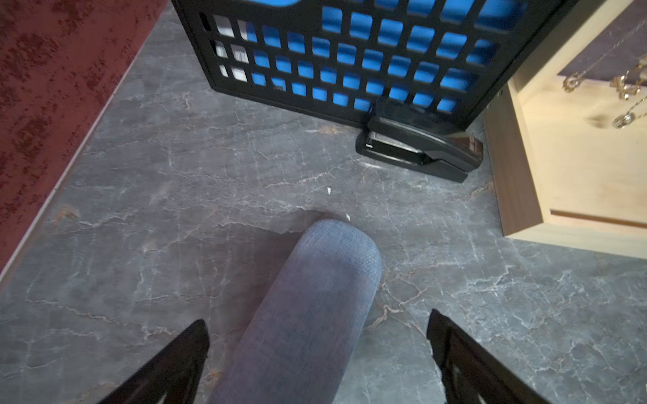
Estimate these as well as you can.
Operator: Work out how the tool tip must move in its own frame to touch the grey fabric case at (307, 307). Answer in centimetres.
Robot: Measured from the fingertips in the gripper frame, the grey fabric case at (307, 307) lies 0.8 cm to the left, 2.6 cm down and 3.2 cm forward.
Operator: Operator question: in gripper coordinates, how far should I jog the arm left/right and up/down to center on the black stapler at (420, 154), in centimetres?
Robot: Aligning the claw with the black stapler at (420, 154) in the end effector's frame takes 9.0 cm to the right and 3.0 cm up.
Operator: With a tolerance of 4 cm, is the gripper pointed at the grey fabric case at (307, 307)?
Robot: yep
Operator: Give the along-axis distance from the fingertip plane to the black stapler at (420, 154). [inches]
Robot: Around 5.5 in to go.
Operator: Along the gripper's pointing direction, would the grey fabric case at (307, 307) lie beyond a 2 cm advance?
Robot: yep
